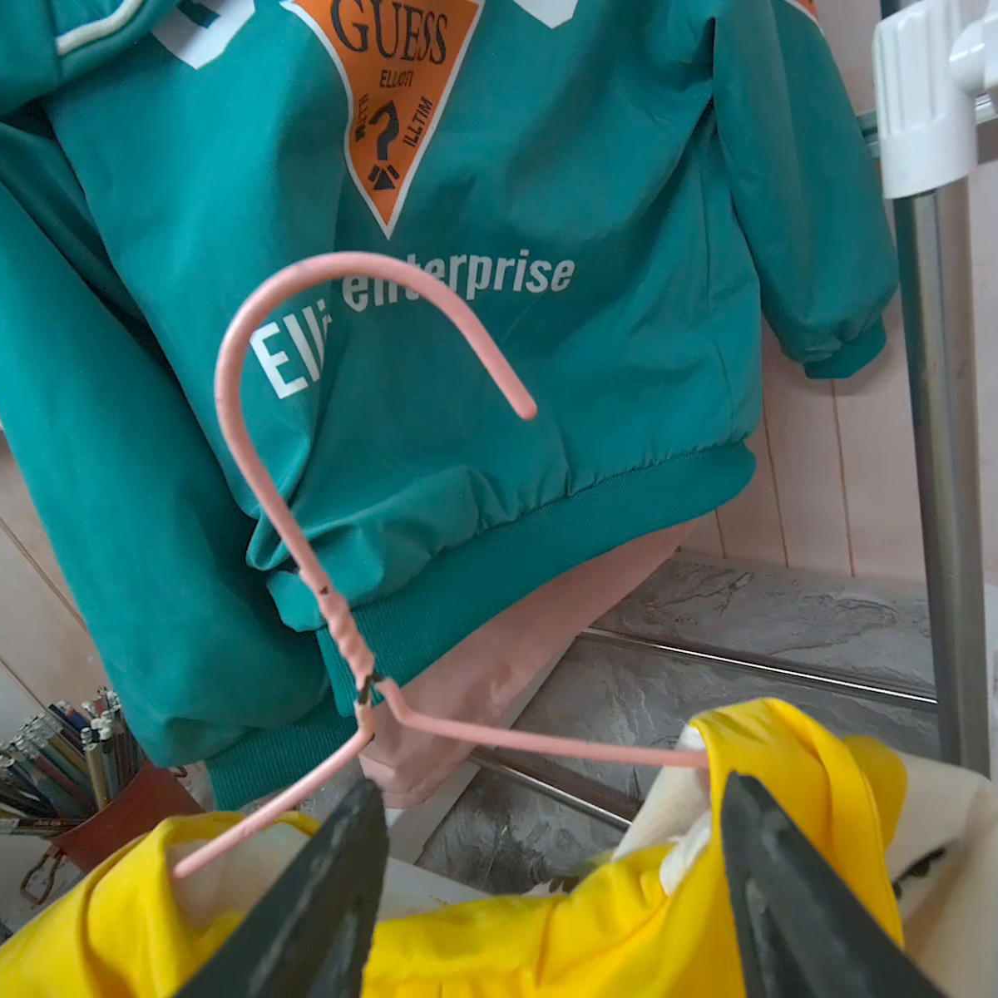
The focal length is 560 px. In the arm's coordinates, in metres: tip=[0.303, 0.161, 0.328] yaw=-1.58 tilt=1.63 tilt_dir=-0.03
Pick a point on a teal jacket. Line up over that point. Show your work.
Teal jacket: pixel (611, 160)
Where the gripper would land: below the image
Gap right in the image ≈ 0.064 m
Gap up in the image ≈ 0.266 m
Image right, in the arm's axes = (cos(yaw), sin(yaw)) = (cos(-1.58), sin(-1.58)) = (-0.009, -1.000)
Image up, in the arm's axes = (-sin(yaw), cos(yaw)) = (1.000, -0.009)
Move = gap right × image right + gap up × image up = 0.064 × (-0.009, -1.000) + 0.266 × (1.000, -0.009) = (0.265, -0.066) m
Goal = tip + move = (0.303, 0.161) + (0.265, -0.066) = (0.568, 0.095) m
Length of the move = √(0.265² + (-0.066)²) = 0.273 m
Lined up already (within 0.02 m)? 0.273 ≥ 0.02, so no
